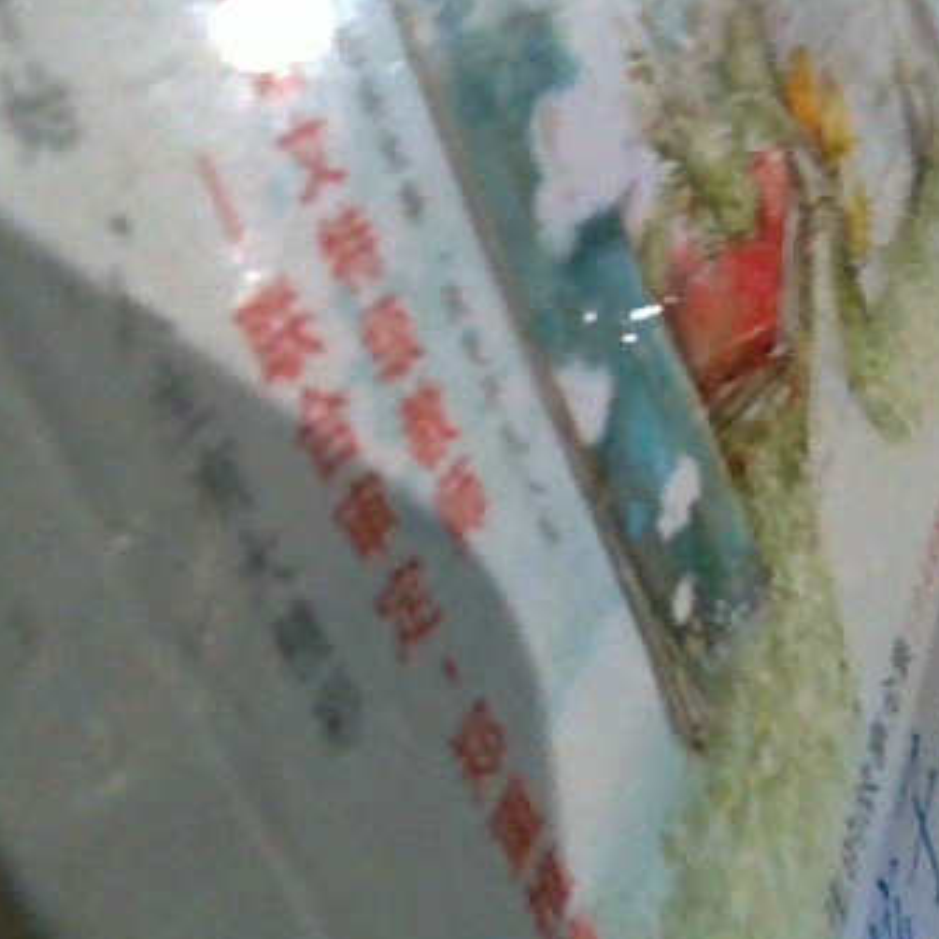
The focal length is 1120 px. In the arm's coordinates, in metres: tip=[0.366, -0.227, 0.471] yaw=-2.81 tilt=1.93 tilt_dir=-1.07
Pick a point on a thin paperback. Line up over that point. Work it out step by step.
Thin paperback: at (433, 220)
Where the gripper would land: (581, 582)
Offset right in the picture ≈ -0.025 m
Offset up in the picture ≈ -0.036 m (measured in the arm's xy plane; from this camera angle, the point appears above the landing spot)
Picture right, in the arm's axes = (cos(yaw), sin(yaw)) = (cos(-2.81), sin(-2.81)) = (-0.946, -0.326)
Picture up, in the arm's axes = (-sin(yaw), cos(yaw)) = (0.326, -0.946)
Move = offset right × picture right + offset up × picture up = -0.025 × (-0.946, -0.326) + (-0.036) × (0.326, -0.946) = (0.012, 0.042) m
Goal = tip + move = (0.366, -0.227) + (0.012, 0.042) = (0.378, -0.185) m
Distance to move = √(0.012² + 0.042²) = 0.044 m
Lined up already (within 0.02 m)? 0.044 ≥ 0.02, so no
